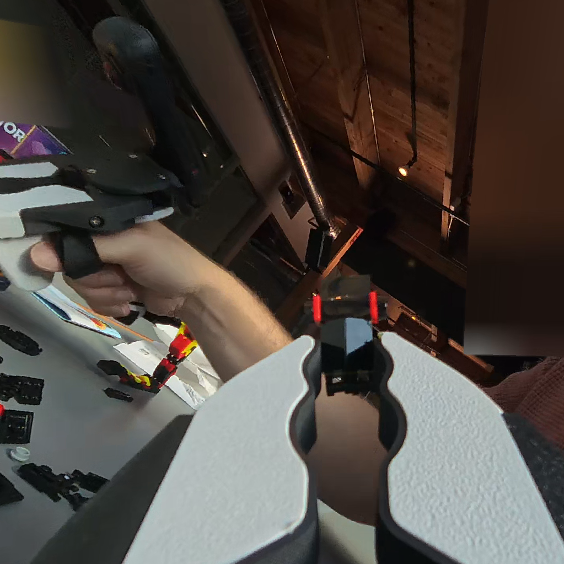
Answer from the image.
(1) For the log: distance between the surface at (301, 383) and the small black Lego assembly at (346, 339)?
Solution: 3.4 cm.
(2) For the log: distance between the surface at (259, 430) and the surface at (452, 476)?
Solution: 3.9 cm.
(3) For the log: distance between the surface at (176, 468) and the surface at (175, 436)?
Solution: 0.9 cm.
